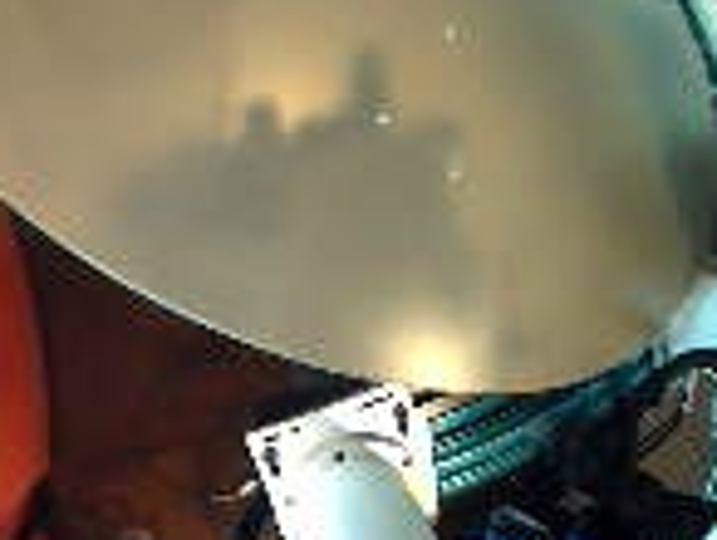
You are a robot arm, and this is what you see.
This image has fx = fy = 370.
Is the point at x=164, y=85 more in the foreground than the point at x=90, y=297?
Yes
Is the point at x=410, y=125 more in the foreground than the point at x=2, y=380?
Yes
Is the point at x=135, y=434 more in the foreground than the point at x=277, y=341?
No
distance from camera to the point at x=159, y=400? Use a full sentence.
The point at x=159, y=400 appears at a camera distance of 866 millimeters.
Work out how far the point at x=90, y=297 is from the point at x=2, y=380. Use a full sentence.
The Euclidean distance from the point at x=90, y=297 to the point at x=2, y=380 measures 333 millimeters.
